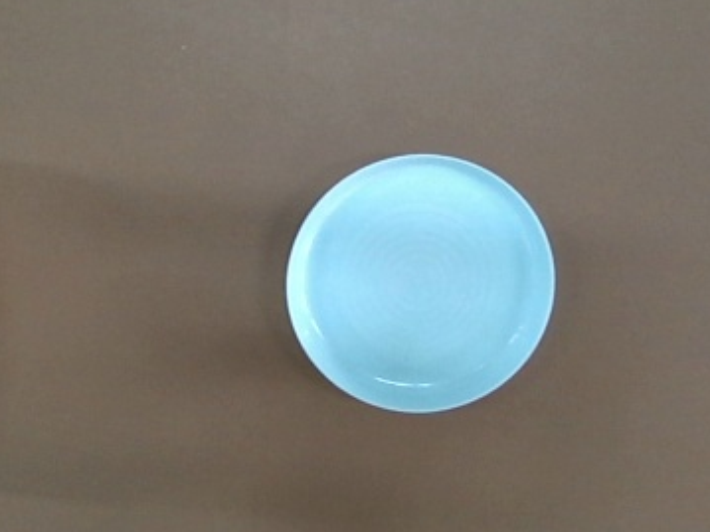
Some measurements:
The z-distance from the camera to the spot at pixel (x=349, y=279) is 21.2 inches.
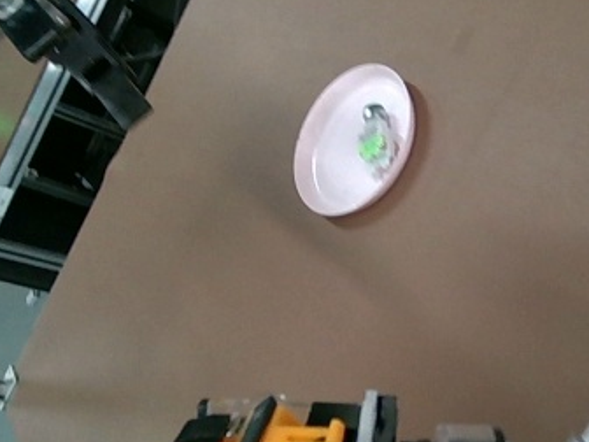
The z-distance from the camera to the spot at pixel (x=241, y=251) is 36.2 inches.
